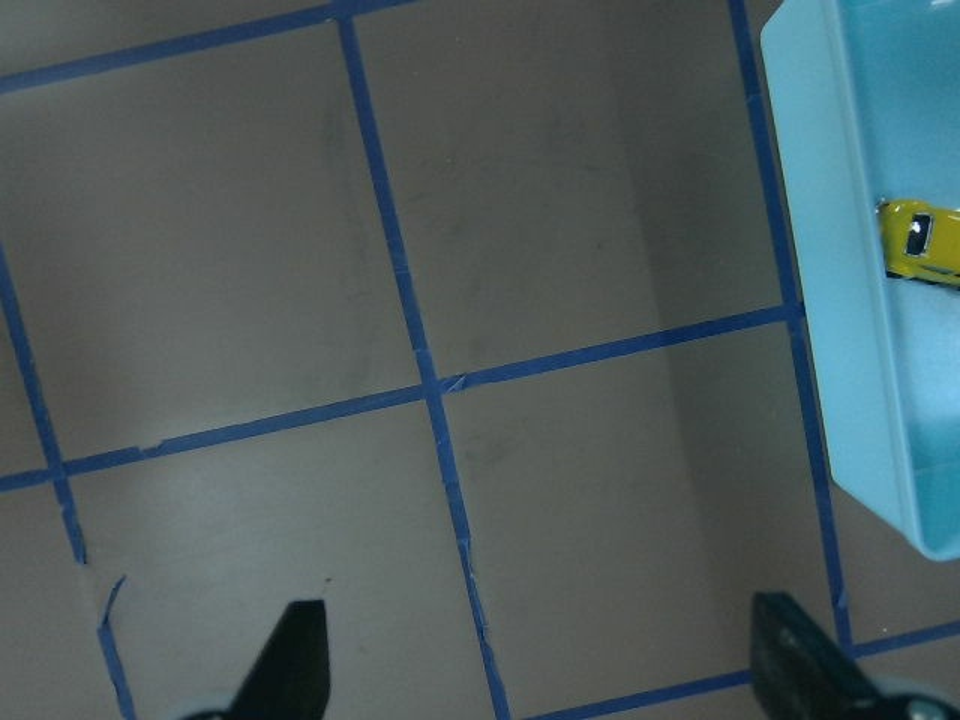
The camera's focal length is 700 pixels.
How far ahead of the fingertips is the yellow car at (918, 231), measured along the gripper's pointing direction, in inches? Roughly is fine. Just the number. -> 11
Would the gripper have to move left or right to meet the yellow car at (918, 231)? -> right
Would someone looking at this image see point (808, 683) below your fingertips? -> yes
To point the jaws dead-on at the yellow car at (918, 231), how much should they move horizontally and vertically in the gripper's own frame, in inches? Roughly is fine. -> right: 10, up: 4
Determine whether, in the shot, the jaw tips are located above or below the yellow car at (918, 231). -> below
